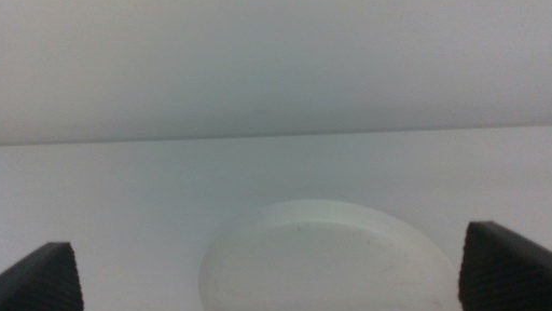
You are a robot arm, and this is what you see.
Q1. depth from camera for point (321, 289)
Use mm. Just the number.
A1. 361

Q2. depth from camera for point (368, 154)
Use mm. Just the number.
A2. 540

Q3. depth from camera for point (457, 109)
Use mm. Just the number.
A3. 656

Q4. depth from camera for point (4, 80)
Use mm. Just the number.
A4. 563

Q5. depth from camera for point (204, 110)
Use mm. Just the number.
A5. 613

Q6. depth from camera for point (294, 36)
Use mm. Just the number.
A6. 579

